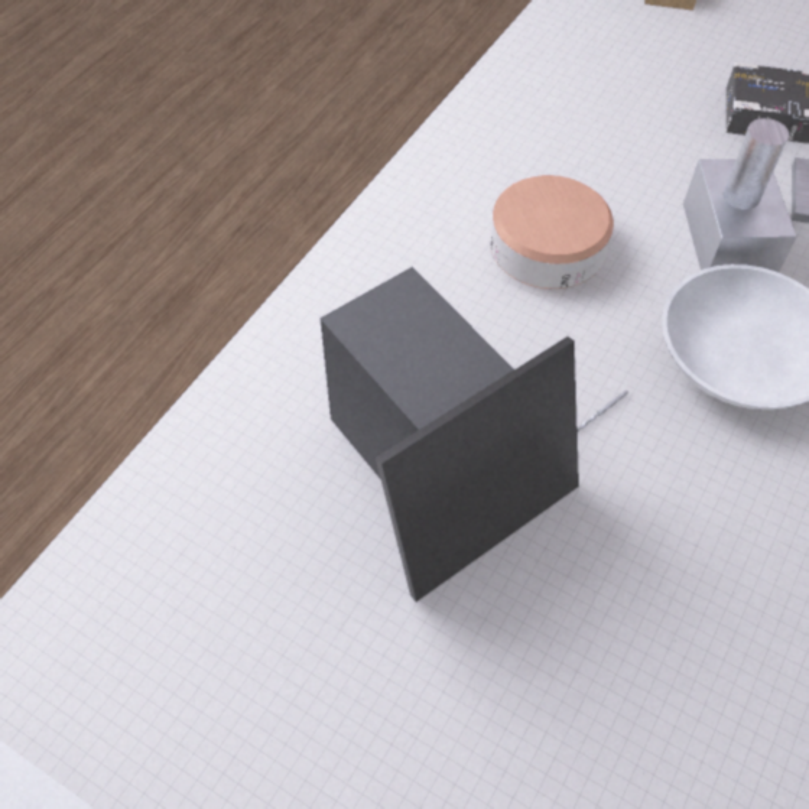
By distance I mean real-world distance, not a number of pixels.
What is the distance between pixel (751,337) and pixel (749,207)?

9.0 cm

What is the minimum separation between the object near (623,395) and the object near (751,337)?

3.5 cm

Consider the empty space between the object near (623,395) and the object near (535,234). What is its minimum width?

9.0 cm

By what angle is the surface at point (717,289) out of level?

49°

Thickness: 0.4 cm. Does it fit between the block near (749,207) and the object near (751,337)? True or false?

True

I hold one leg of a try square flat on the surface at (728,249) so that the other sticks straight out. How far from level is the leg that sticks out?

0°

